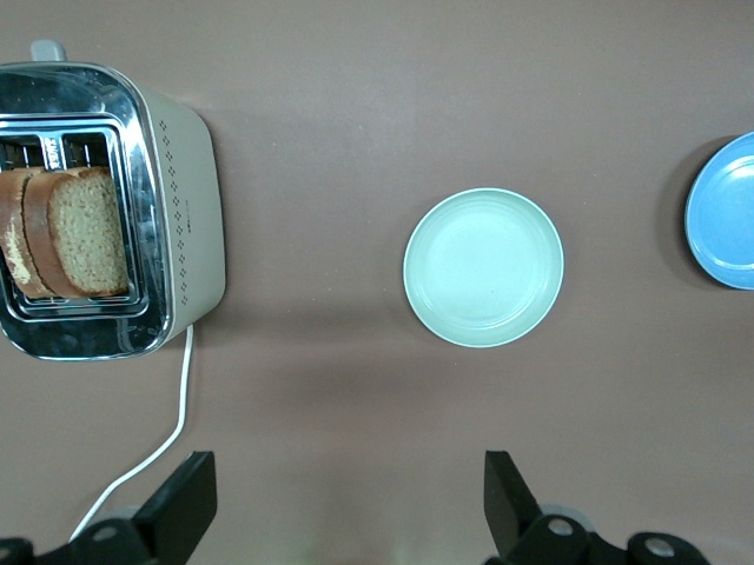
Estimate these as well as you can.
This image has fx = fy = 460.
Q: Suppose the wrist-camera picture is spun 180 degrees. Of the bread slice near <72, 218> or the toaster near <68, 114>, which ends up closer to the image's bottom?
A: The toaster.
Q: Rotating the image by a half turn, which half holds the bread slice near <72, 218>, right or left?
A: Right.
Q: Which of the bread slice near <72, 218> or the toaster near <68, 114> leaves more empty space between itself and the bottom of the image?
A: The toaster.
